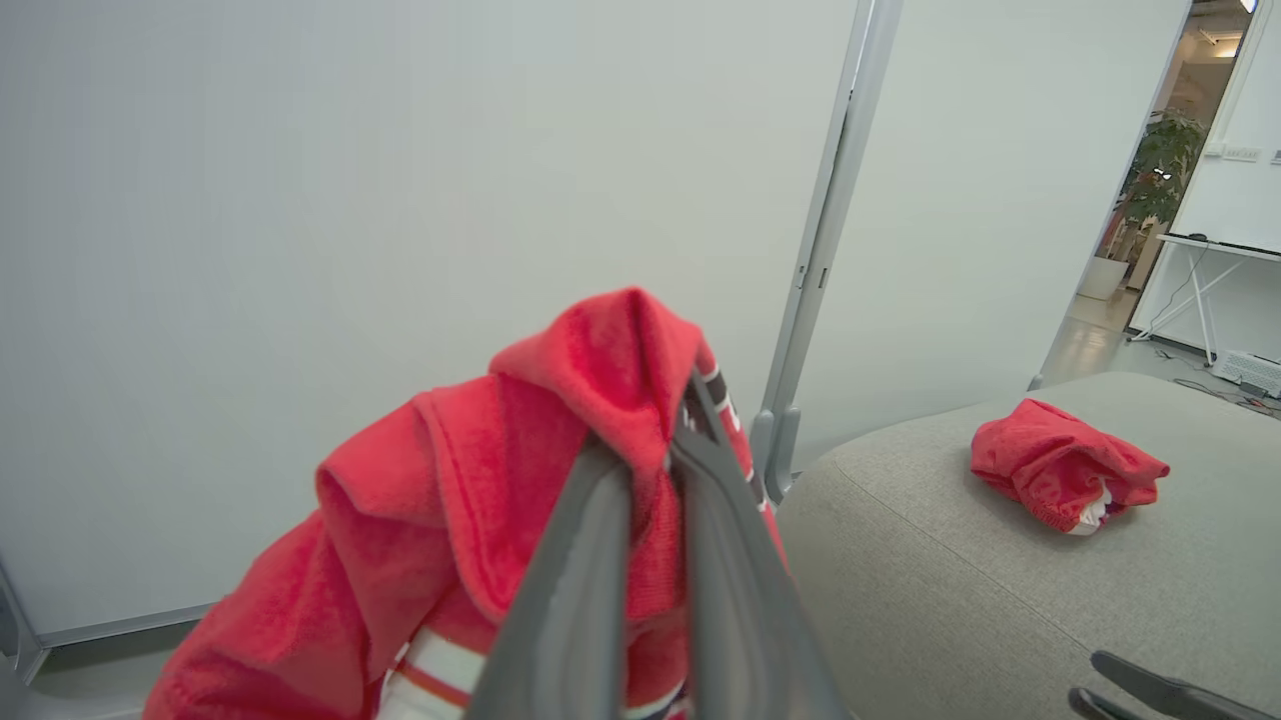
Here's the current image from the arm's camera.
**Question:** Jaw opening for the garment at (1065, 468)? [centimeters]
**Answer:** 9.3 centimeters

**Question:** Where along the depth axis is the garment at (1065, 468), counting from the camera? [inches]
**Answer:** 16.3 inches

